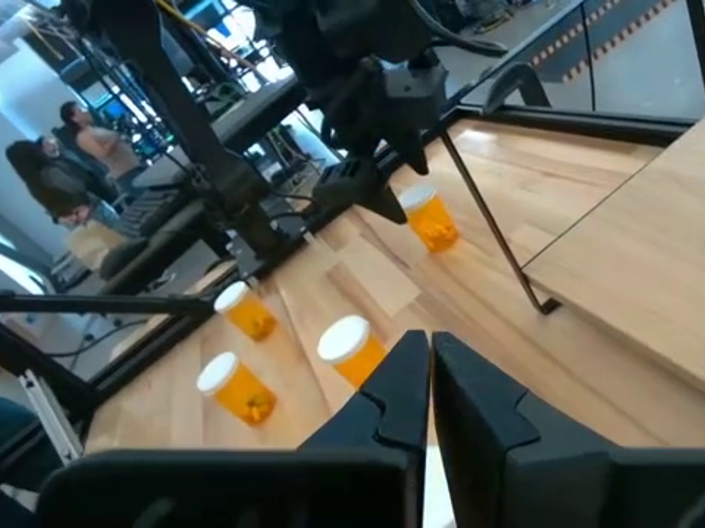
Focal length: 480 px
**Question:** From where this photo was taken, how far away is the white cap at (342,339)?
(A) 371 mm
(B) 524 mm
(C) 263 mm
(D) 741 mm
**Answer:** (A) 371 mm

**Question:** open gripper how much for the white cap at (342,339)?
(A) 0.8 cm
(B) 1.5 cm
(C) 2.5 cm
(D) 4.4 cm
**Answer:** (D) 4.4 cm

